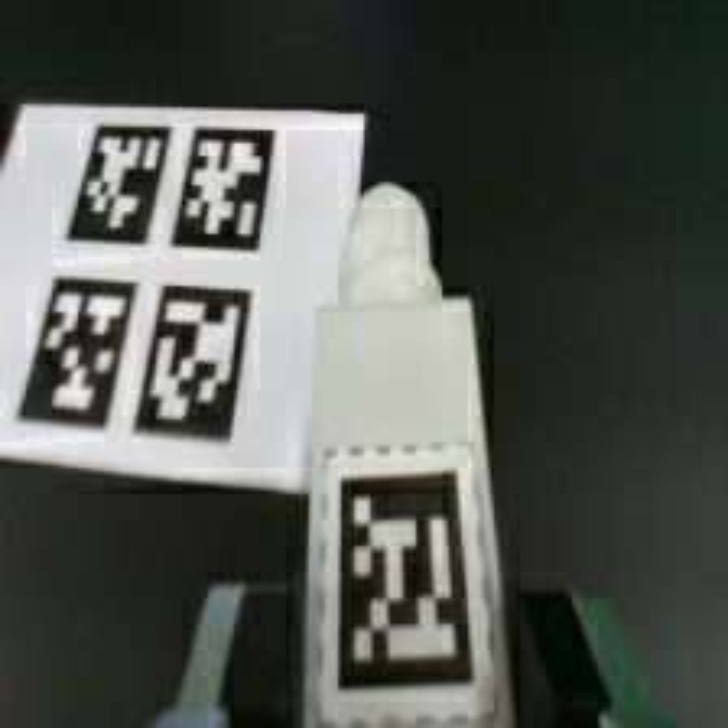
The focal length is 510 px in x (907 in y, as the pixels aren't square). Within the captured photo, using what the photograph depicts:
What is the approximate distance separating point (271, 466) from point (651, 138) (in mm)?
214

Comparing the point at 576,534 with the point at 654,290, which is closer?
the point at 576,534

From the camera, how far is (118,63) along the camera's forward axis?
32.1 centimetres

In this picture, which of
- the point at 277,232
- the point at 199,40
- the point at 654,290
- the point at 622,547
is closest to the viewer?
the point at 622,547

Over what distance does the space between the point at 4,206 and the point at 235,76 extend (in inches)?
5.39

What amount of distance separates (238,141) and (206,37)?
0.193 feet

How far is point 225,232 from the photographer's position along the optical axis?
10.76 inches

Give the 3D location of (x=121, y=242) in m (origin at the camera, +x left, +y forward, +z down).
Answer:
(0.133, 0.277, -0.035)

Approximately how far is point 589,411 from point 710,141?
11.4 centimetres

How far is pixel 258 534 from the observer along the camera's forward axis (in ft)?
0.731

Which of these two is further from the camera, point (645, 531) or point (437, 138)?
point (437, 138)

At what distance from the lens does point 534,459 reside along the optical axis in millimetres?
222

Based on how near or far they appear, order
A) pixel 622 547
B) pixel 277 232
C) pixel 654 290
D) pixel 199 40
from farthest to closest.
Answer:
pixel 199 40 > pixel 277 232 > pixel 654 290 > pixel 622 547

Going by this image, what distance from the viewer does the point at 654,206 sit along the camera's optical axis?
10.00 inches

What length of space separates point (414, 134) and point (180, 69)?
147 millimetres

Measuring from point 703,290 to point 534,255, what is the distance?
0.076 m

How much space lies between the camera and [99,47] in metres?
0.327

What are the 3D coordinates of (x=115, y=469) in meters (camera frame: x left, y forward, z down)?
(0.117, 0.238, 0.029)

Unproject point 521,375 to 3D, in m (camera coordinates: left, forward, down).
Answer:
(-0.069, 0.234, 0.004)

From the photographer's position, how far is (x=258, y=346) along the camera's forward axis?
25.0cm

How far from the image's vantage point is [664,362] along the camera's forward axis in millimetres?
230

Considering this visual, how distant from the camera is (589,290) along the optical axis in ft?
0.799

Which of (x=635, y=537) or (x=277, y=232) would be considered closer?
(x=635, y=537)
